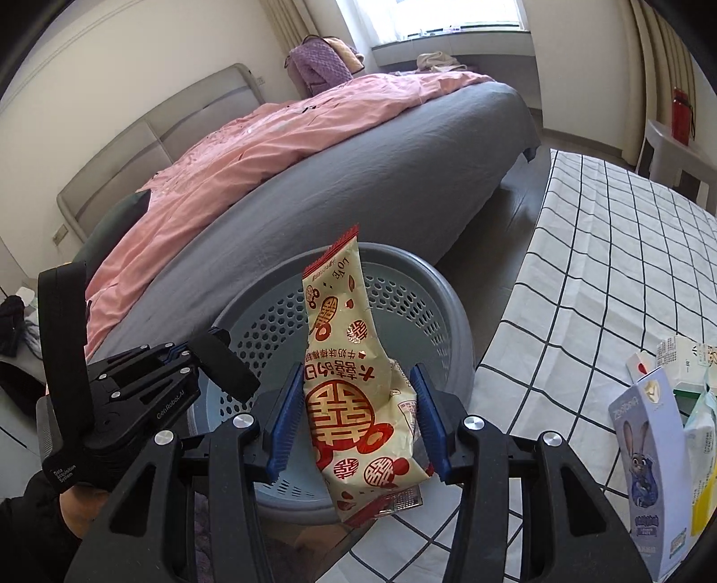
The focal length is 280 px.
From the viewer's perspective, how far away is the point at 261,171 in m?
0.446

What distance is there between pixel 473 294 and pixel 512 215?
0.459 meters

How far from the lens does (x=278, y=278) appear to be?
0.309m

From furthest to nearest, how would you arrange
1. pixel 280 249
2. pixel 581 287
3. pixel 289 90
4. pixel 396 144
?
pixel 289 90 > pixel 396 144 > pixel 280 249 > pixel 581 287

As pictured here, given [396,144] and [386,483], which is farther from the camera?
[396,144]

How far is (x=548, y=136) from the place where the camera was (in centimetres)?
126.2

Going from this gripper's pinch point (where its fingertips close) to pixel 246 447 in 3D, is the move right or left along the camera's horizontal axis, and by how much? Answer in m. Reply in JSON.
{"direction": "left", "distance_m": 0.033}

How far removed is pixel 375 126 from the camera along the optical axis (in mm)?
500

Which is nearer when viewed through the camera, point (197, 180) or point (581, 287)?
point (581, 287)

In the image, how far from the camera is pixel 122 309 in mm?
363

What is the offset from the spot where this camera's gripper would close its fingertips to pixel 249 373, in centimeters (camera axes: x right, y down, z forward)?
(-7.3, 1.1, 3.7)

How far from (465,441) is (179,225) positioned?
51.4 cm

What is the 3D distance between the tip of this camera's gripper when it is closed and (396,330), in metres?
0.209

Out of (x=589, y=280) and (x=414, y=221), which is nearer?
(x=589, y=280)

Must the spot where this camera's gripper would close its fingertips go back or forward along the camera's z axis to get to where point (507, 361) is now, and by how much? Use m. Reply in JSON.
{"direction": "forward", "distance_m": 0.040}

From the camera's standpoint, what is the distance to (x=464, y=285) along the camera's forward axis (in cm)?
80.4

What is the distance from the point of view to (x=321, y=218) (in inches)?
14.86

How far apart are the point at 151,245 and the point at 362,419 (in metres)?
0.500

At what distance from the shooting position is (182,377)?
0.432 ft

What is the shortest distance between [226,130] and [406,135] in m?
1.754

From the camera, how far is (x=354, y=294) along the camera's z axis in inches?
4.45

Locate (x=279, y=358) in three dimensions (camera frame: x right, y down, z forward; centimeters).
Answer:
(-10.5, 7.6, 34.9)

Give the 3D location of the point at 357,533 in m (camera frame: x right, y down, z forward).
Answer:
(-0.001, 0.148, 0.129)

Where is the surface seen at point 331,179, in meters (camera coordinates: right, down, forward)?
(-0.043, -0.189, 0.401)

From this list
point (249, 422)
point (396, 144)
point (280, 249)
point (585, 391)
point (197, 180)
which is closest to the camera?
point (249, 422)

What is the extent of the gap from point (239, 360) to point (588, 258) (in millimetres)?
314

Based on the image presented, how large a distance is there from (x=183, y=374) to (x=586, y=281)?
0.318 metres
